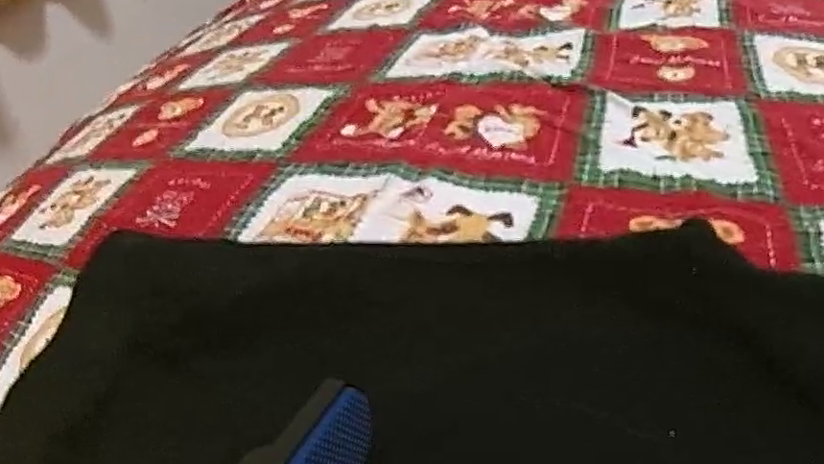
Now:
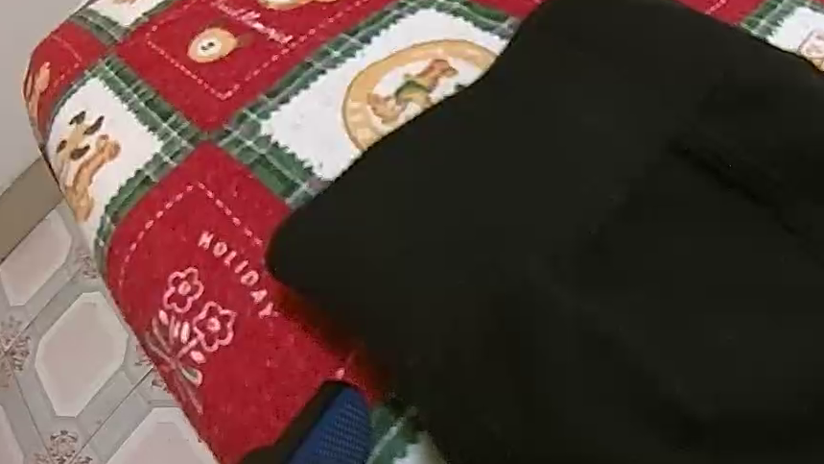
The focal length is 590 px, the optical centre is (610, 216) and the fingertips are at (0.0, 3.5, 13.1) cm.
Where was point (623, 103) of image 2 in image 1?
[106, 327]
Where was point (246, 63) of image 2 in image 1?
out of view
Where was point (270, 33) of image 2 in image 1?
out of view
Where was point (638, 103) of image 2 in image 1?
[113, 324]
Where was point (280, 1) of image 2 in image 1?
out of view
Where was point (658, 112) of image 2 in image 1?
[121, 326]
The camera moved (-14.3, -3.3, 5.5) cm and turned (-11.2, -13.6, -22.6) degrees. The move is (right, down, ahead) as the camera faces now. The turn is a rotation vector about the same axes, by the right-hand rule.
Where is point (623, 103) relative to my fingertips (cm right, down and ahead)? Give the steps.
Same point in image 1: (106, 327)
Lens distortion: too large to triangulate
Depth by eye: about 13.7 cm
Right of the camera = (x - centre x) * depth / focal length = (623 - 610) * 13.7 / 590 = 0.3 cm
Down from the camera = (y - centre y) * depth / focal length = (103 - 216) * 13.7 / 590 = -2.6 cm
Offset = (right, down, depth) - fingertips = (0.3, -2.6, 13.7) - (0.0, 3.5, 13.1) = (0.3, -6.1, 0.6) cm
Would closing now pinch that exact spot? no
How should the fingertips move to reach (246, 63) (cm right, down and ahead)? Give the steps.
Same point in image 1: out of view, so can't triangulate
Depth by eye: about 16.4 cm
Right of the camera: about -12.1 cm
Down from the camera: about -5.1 cm
Offset = (right, down, depth) - fingertips = (-12.1, -5.1, 16.4) - (0.0, 3.5, 13.1) = (-12.1, -8.6, 3.3) cm
Would closing now pinch that exact spot? no
